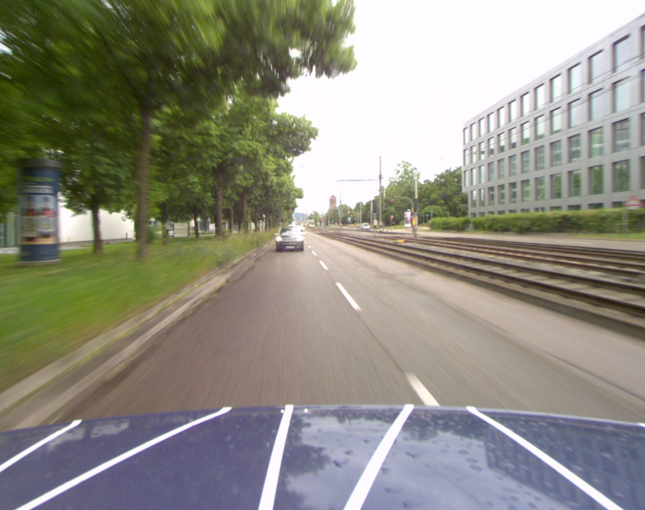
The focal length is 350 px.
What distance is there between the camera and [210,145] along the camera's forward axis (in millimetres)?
15661

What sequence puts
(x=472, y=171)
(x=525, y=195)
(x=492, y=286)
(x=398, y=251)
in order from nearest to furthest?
(x=492, y=286)
(x=398, y=251)
(x=525, y=195)
(x=472, y=171)

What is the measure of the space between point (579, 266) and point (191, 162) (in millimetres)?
16494

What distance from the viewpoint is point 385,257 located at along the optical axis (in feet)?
55.4

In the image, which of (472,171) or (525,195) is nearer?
(525,195)

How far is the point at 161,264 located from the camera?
28.6ft

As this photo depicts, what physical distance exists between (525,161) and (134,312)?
50619 mm

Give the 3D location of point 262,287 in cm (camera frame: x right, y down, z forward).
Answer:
(-171, 86, 971)

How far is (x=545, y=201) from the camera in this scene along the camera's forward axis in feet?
139

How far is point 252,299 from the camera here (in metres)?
8.06

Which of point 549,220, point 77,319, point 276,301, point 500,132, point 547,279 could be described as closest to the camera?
point 77,319

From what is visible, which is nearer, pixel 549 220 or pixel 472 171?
pixel 549 220

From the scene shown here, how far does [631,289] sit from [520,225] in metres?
28.5

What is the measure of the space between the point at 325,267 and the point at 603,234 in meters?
25.3

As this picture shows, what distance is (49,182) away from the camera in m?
12.4

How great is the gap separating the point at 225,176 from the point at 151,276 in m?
11.9

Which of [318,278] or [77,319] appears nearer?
[77,319]

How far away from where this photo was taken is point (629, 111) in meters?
31.7

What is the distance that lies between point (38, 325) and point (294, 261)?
1318 centimetres

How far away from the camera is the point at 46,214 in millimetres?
12362

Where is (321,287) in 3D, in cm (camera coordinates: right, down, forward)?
(-8, 83, 961)

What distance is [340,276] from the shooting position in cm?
1150

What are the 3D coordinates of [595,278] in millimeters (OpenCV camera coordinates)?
(7293, 584, 10428)
